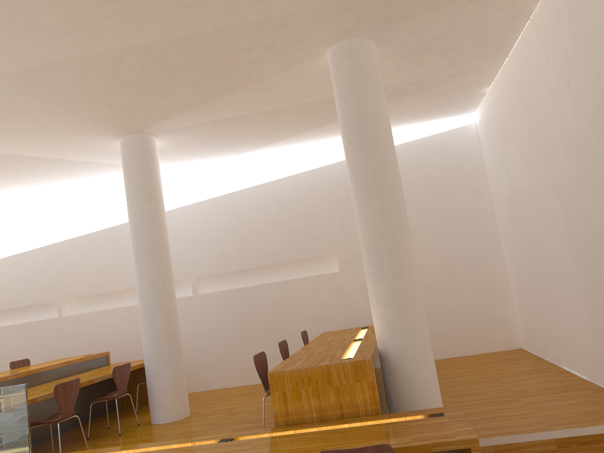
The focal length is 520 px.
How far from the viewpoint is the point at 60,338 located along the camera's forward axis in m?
8.00

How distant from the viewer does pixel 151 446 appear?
12.1 ft

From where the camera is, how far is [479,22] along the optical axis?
440 centimetres

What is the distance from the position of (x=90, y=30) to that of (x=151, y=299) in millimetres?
3010

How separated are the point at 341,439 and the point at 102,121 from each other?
13.7ft

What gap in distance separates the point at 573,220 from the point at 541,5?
68.7 inches

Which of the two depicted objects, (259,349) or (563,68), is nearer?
(563,68)

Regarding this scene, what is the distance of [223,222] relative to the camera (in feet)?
25.5

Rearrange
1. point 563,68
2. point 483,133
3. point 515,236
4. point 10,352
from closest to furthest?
point 563,68 → point 515,236 → point 483,133 → point 10,352

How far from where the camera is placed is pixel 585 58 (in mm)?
3557

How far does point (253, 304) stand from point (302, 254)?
3.29 ft

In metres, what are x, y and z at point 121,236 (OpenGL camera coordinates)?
(-2.77, -0.16, -8.02)

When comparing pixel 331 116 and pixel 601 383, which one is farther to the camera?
pixel 331 116

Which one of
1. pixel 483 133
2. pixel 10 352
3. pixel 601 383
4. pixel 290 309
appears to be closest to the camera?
pixel 601 383

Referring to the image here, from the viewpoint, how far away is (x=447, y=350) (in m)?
7.05

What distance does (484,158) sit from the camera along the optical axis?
23.6 feet

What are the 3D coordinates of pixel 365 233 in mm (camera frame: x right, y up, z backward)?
(518, -55, -4234)

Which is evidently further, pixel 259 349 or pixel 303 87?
pixel 259 349

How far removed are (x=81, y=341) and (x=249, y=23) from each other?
5928 millimetres

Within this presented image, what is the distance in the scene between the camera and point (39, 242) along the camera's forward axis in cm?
837

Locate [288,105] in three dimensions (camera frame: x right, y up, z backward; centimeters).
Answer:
(-15, 135, -584)

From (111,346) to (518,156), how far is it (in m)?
6.19

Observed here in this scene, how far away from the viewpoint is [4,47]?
3.93m
